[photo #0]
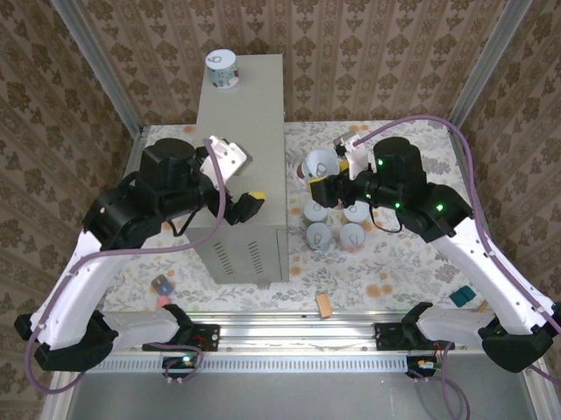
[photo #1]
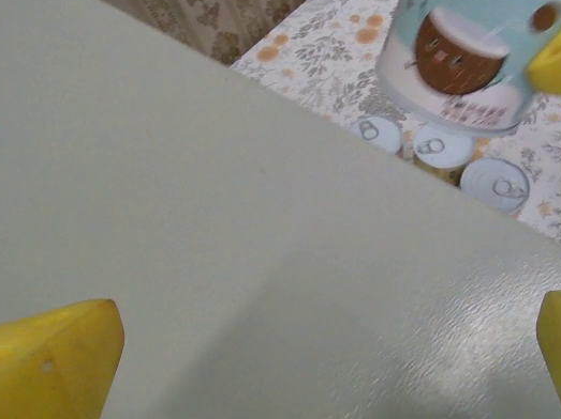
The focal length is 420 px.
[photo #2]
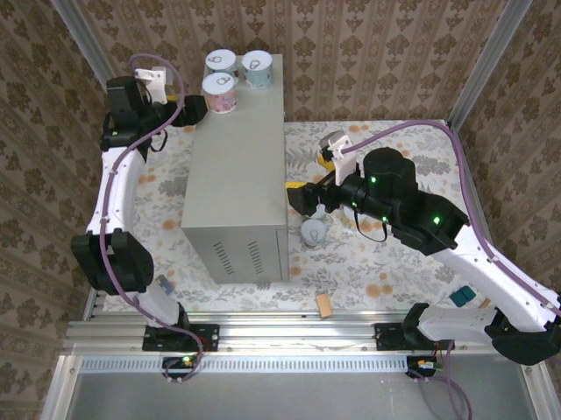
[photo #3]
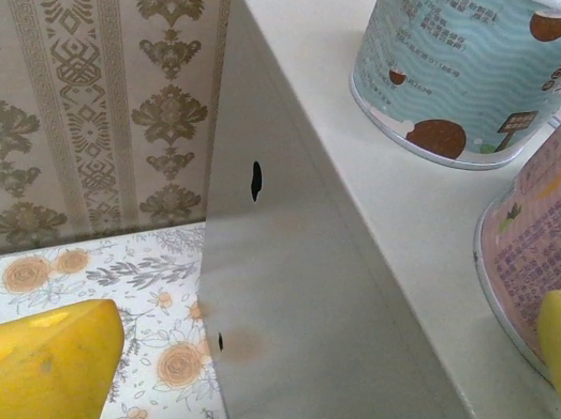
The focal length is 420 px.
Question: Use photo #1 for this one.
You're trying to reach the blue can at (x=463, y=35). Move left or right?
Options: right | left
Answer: right

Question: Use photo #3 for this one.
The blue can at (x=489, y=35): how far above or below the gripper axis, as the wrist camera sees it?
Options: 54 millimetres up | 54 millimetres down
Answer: 54 millimetres up

